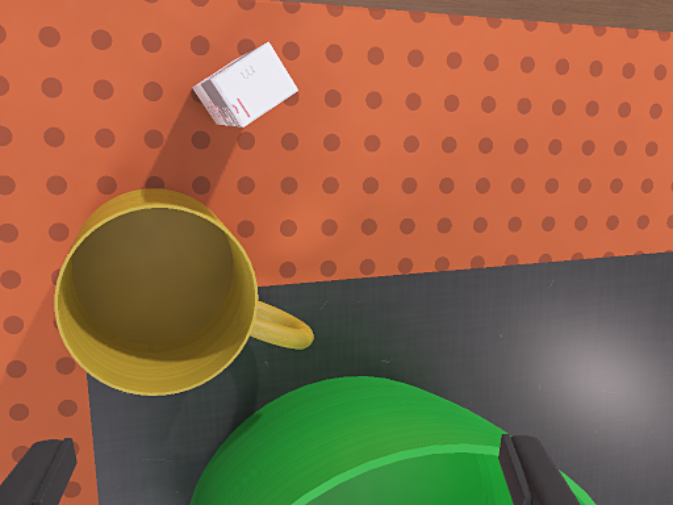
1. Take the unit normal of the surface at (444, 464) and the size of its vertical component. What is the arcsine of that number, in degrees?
90°
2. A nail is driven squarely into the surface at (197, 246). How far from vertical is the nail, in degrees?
0°
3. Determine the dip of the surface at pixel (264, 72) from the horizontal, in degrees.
0°
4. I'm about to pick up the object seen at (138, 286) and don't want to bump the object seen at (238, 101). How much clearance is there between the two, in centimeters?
4.0 centimeters
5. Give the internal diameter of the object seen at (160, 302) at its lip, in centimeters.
8.4 centimeters
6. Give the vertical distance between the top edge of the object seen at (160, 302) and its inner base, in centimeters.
6.8 centimeters
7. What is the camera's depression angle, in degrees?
70°
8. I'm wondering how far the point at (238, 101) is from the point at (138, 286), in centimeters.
13.7 centimeters
